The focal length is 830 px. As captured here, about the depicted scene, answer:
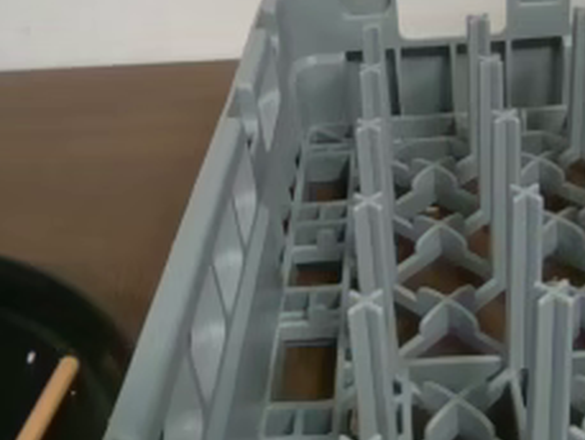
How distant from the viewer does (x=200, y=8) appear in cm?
62.7

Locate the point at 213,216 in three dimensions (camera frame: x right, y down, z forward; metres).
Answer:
(-0.025, -0.002, 0.272)

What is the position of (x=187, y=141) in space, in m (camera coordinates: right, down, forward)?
(-0.067, -0.051, 0.540)

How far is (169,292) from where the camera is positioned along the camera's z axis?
24.1cm

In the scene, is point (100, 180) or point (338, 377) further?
point (100, 180)

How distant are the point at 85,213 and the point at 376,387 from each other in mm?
279

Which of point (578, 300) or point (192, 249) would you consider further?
point (578, 300)

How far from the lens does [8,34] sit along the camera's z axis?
0.664 m

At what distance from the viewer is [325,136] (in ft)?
1.575

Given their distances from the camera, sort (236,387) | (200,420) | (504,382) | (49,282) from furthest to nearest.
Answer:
(49,282) → (504,382) → (236,387) → (200,420)

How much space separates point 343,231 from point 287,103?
7.5cm

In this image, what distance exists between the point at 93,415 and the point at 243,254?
9.8cm

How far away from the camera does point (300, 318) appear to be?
0.356 metres

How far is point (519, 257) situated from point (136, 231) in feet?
0.770

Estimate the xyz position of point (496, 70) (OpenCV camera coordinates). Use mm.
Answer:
(106, -77, 417)

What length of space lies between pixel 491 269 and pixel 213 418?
164 millimetres

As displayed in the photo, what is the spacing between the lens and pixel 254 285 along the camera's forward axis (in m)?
0.313

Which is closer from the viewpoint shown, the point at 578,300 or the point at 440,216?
the point at 578,300

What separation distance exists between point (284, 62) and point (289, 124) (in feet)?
0.114

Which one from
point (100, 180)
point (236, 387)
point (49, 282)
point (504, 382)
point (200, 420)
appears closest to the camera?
point (200, 420)

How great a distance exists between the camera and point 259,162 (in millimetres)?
349

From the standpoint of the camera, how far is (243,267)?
11.88 inches

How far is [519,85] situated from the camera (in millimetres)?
474
